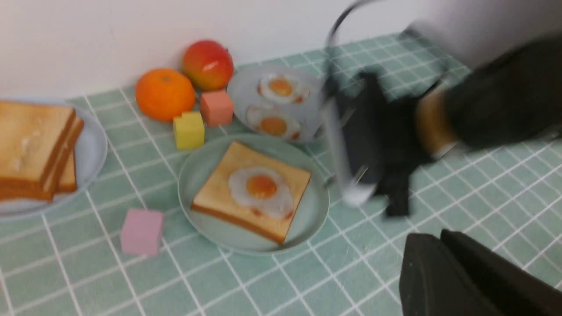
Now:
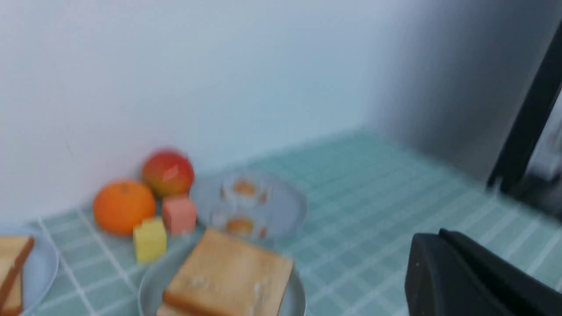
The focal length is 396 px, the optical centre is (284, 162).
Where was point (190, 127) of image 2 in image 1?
[233, 16]
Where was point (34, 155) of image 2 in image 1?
[79, 34]
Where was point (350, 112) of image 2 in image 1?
[404, 11]
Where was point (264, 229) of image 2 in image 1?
[297, 132]
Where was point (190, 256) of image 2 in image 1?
[226, 154]
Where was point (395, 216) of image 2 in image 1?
hidden
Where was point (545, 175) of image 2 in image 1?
out of view
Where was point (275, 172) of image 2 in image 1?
[314, 71]
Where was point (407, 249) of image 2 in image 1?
[434, 168]
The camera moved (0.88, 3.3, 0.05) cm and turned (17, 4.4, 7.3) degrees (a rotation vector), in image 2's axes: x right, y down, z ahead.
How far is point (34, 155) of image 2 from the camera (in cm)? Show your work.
Match in image 1: (79, 34)
Lens distortion: small
Without the rotation = (79, 34) rotated by (-17, -4.4, -7.3) degrees = (41, 181)
Parallax in y = 181 - 155 = 26 px
Pixels from centre = 181 - 162 = 19 px
Depth = (focal length · move down - pixels from centre · move ahead) / parallax = (396 · 3.3 - 19 · 0.05) / 26 = (1306.8 - 0.95) / 26 = 1305.85 / 26 = 50.2 cm
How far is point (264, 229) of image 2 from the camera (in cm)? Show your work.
Match in image 1: (297, 132)
Lens distortion: small
Without the rotation = (297, 132) rotated by (-17, -4.4, -7.3) degrees = (270, 251)
Parallax in y = 251 - 229 = 22 px
Pixels from centre = 251 - 162 = 89 px
Depth = (focal length · move down - pixels from centre · move ahead) / parallax = (396 · 3.3 - 89 · 0.05) / 22 = (1306.8 - 4.45) / 22 = 1302.35 / 22 = 59.2 cm
